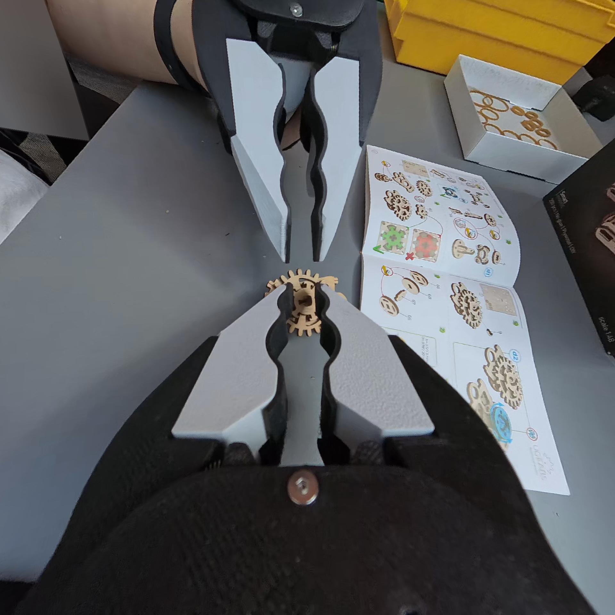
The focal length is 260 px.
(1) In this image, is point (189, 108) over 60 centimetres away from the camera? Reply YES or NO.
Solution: NO
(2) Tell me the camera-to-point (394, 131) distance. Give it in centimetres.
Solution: 30.9
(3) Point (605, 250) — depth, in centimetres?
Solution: 23.2
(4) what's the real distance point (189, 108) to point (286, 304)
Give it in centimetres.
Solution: 26.4
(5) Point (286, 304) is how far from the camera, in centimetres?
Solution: 12.2
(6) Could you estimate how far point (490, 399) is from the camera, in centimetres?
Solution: 18.1
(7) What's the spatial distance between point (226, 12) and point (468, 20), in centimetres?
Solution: 41.6
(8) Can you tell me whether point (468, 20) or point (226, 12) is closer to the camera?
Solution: point (226, 12)
